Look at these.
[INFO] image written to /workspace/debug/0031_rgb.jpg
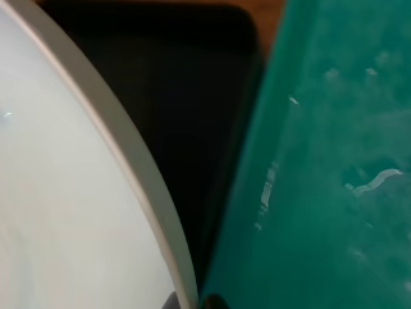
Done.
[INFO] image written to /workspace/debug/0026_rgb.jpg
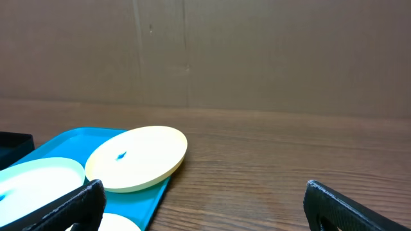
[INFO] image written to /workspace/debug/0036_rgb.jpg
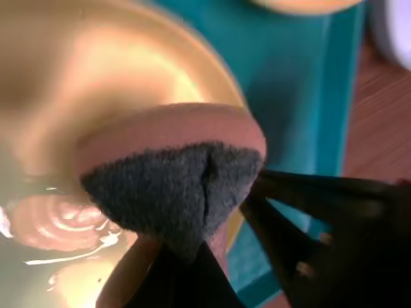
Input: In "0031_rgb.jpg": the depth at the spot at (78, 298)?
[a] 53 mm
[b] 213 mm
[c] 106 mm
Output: [c] 106 mm
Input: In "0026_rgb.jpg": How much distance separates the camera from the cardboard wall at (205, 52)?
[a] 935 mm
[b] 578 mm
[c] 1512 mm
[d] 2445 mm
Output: [b] 578 mm
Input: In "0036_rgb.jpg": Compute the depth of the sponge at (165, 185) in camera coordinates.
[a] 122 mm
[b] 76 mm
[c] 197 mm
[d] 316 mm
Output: [b] 76 mm
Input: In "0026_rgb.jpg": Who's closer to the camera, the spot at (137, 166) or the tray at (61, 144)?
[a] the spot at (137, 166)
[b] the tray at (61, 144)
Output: [a] the spot at (137, 166)
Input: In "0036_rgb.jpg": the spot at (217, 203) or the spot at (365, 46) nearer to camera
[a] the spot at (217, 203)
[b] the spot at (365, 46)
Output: [a] the spot at (217, 203)
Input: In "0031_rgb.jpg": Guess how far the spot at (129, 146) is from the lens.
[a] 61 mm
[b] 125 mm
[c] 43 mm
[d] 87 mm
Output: [d] 87 mm
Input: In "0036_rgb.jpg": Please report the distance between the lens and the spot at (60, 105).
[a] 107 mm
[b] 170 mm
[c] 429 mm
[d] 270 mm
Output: [a] 107 mm
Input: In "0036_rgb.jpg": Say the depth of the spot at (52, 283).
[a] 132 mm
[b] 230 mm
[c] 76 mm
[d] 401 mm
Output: [a] 132 mm
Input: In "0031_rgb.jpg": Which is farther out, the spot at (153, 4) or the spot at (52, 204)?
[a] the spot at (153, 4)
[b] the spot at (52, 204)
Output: [a] the spot at (153, 4)
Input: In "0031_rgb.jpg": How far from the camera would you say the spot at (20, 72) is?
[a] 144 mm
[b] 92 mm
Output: [b] 92 mm
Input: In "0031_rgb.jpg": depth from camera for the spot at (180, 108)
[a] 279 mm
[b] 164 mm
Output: [a] 279 mm
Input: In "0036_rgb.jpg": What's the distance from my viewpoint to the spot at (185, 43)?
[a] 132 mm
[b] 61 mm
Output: [a] 132 mm
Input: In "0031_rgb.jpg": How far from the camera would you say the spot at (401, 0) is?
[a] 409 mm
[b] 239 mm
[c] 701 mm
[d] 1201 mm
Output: [b] 239 mm
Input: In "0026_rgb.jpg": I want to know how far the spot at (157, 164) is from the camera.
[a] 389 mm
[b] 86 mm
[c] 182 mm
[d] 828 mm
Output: [a] 389 mm
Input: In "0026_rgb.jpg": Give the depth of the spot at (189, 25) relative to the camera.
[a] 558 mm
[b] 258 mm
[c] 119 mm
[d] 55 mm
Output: [a] 558 mm
